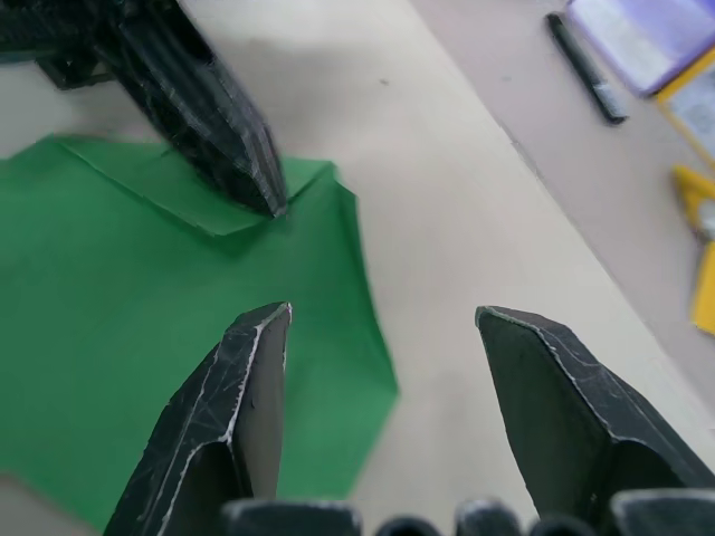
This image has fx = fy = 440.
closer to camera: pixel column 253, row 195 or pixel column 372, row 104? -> Pixel column 253, row 195.
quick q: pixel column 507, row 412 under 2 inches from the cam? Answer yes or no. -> No.
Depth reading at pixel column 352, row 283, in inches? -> 6.6 inches.
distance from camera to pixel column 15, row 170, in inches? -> 5.6 inches.
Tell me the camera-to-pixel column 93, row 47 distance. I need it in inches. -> 5.4 inches.
